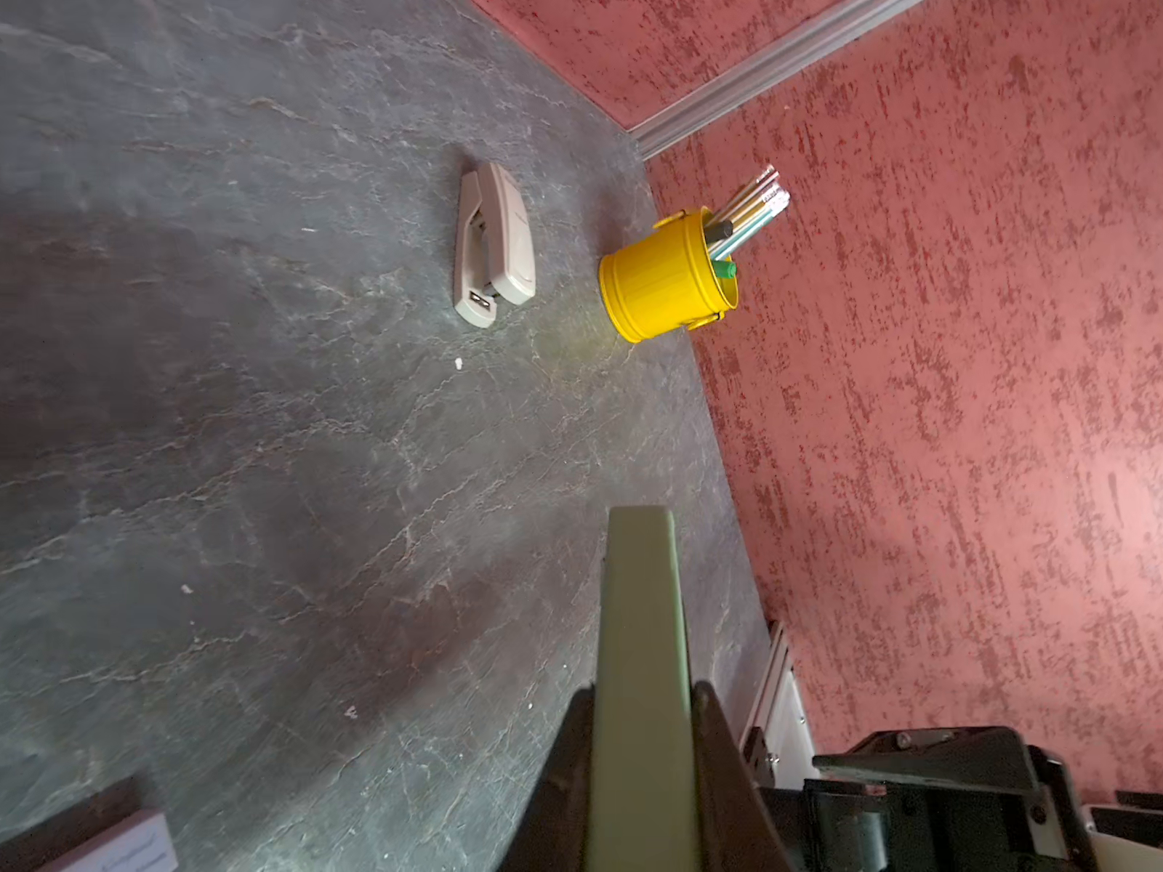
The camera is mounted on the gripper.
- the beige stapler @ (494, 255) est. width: 0.052 m
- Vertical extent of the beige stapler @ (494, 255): 0.045 m
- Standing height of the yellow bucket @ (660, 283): 0.107 m
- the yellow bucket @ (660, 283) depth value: 0.473 m
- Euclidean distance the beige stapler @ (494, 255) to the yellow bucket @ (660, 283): 0.202 m
